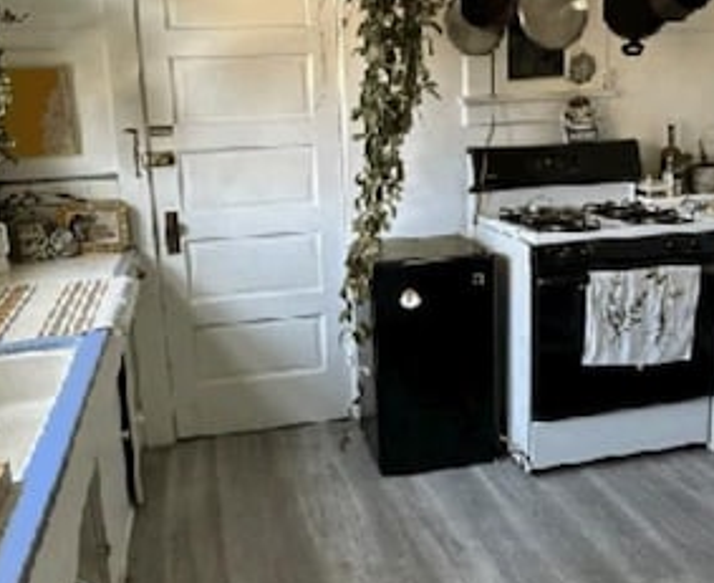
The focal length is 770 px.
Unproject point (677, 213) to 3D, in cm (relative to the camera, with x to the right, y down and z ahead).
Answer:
(122, -32, 319)

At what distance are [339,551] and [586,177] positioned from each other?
1866 millimetres

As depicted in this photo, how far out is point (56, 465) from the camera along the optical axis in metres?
1.23

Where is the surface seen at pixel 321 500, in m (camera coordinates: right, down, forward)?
(-0.15, 0.77, 2.91)

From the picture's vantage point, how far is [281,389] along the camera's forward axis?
341cm

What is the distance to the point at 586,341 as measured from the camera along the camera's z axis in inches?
118

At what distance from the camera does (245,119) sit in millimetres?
3068

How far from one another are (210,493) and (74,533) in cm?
152

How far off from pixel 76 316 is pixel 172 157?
1.11 metres

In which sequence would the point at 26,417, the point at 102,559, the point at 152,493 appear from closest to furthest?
the point at 26,417, the point at 102,559, the point at 152,493

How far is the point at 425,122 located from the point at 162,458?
5.85ft

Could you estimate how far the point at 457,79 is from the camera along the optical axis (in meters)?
3.24

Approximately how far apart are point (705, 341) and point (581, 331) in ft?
1.77

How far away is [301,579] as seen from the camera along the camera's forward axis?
2460mm

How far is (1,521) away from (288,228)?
7.49 ft

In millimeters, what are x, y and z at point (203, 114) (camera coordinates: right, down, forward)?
(-631, -715, 3015)

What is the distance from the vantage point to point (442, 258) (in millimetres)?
2931

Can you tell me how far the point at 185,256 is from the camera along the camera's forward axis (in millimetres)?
3140

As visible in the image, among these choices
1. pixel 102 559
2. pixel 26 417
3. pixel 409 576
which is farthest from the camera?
pixel 409 576

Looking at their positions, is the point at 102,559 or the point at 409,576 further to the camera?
the point at 409,576

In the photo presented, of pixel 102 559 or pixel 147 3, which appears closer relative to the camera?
pixel 102 559

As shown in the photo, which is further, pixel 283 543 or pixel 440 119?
pixel 440 119

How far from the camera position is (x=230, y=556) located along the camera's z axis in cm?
257
